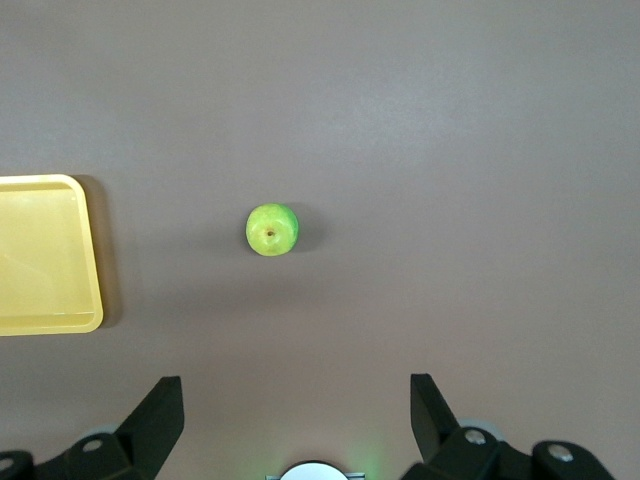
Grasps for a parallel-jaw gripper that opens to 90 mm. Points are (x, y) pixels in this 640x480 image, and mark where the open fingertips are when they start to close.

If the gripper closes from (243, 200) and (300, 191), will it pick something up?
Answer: No

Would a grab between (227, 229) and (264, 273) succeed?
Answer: No

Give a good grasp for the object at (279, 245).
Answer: [[245, 229], [302, 227]]

